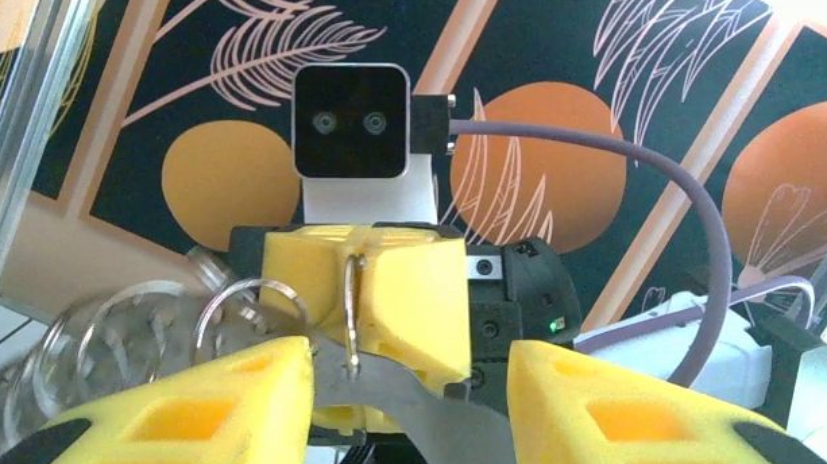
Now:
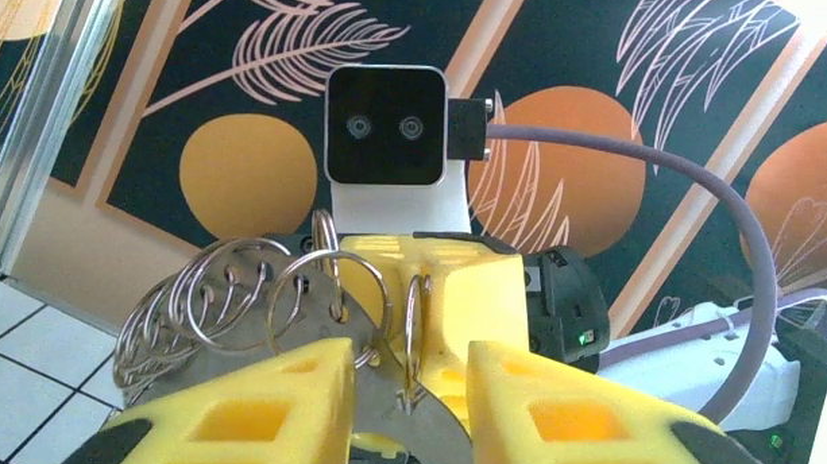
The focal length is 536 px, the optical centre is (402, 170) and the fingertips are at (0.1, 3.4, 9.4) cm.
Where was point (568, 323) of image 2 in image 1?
[538, 310]
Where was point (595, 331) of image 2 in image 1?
[566, 318]
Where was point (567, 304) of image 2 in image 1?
[538, 292]
